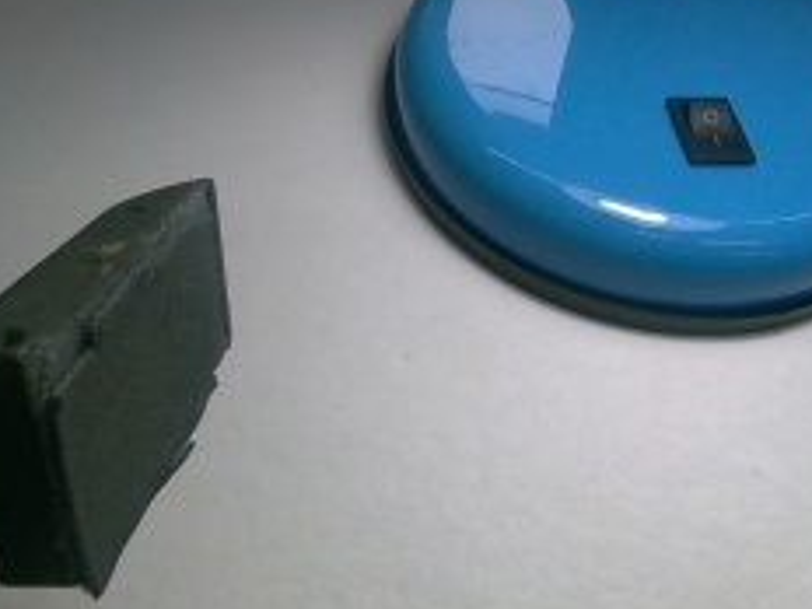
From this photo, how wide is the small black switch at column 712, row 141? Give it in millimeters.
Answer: 15
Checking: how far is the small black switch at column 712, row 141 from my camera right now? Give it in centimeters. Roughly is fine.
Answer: 17
